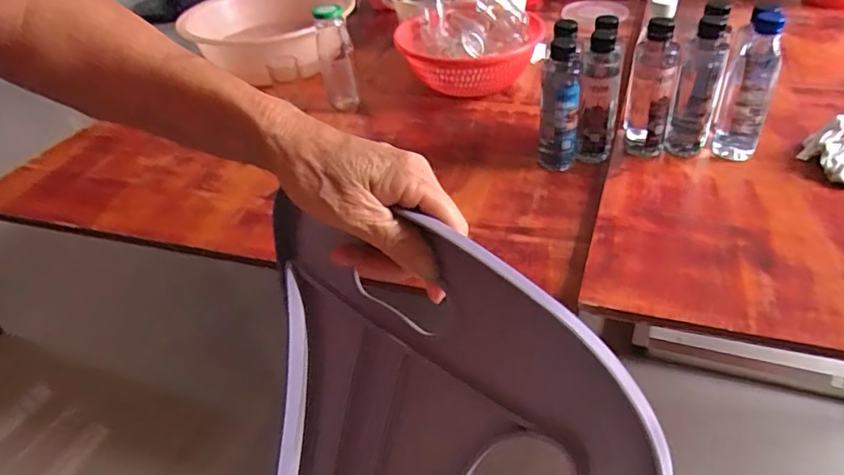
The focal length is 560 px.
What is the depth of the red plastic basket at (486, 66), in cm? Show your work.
Edges: (393, 41), (544, 37)
Real size ≈ 27.0 cm
Size in the image = sqrt((544 - 393)^2 + (41 - 37)^2) = 151 px
Depth = focal length * real size / size in the image = 560 * 27.0 / 151 = 100.1 cm
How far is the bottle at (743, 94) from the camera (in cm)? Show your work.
Edges: (772, 8), (727, 161)
Real size ≈ 21.1 cm
Size in the image = sqrt((772 - 727)^2 + (161 - 8)^2) = 159 px
Depth = focal length * real size / size in the image = 560 * 21.1 / 159 = 74.3 cm
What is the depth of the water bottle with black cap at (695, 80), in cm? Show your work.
Edges: (719, 2), (680, 157)
Real size ≈ 21.4 cm
Size in the image = sqrt((719 - 680)^2 + (157 - 2)^2) = 160 px
Depth = focal length * real size / size in the image = 560 * 21.4 / 160 = 74.9 cm
